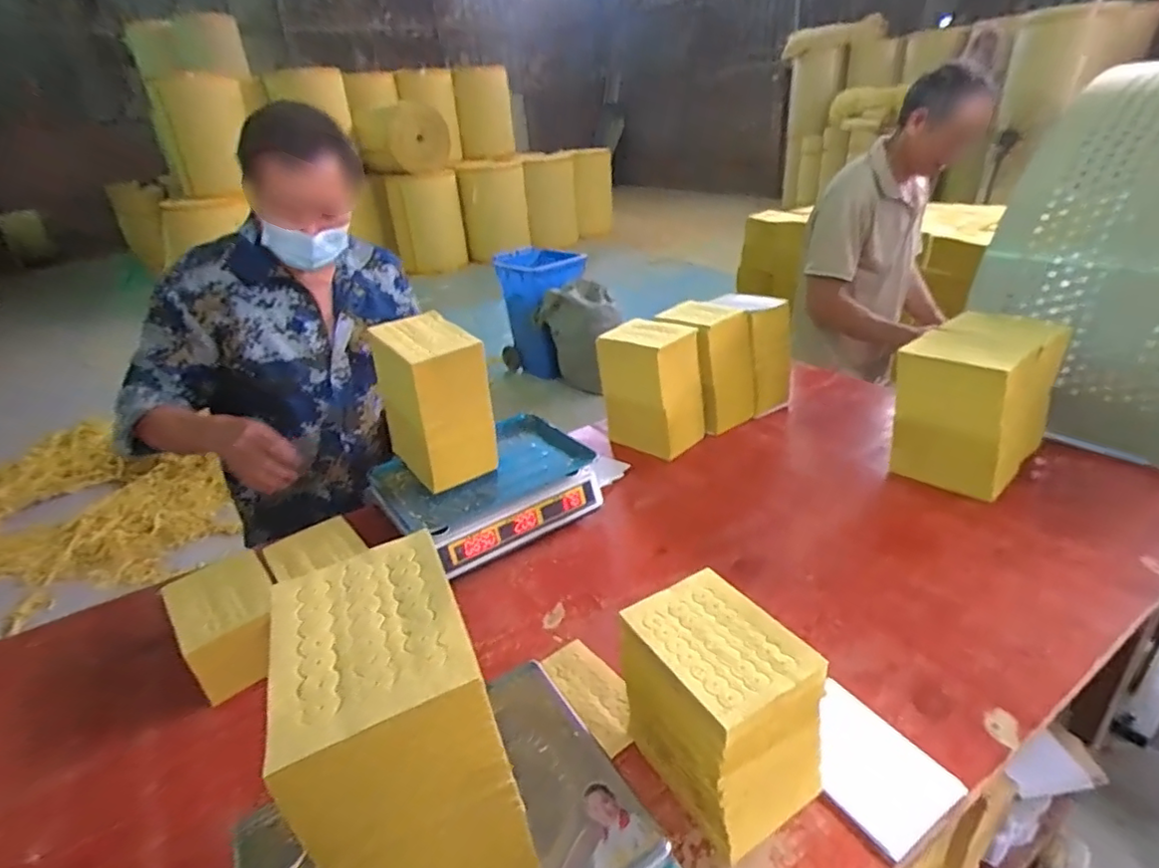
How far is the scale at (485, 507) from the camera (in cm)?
100.2
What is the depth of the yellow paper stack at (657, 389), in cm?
118.1
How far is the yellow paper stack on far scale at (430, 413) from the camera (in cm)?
95.3
